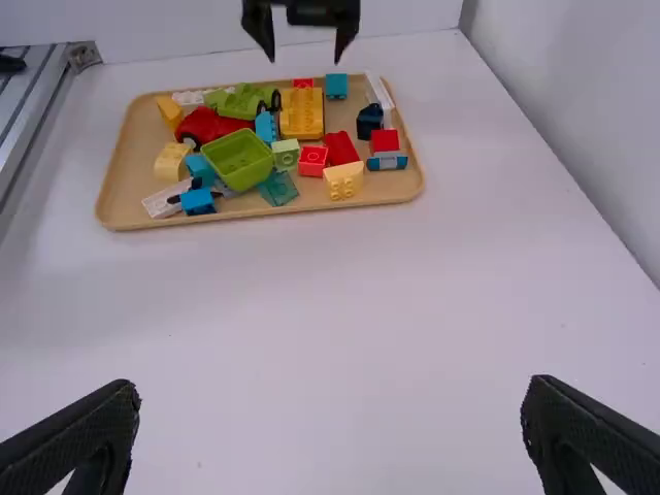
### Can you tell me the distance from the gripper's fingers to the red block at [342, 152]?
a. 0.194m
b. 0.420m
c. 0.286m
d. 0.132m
b

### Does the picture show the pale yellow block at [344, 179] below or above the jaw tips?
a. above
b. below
a

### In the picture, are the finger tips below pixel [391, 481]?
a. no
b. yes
a

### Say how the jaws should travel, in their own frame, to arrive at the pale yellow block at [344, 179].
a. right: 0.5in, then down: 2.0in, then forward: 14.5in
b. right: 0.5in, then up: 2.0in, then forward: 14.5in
a

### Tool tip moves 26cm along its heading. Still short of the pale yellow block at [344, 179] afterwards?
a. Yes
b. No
a

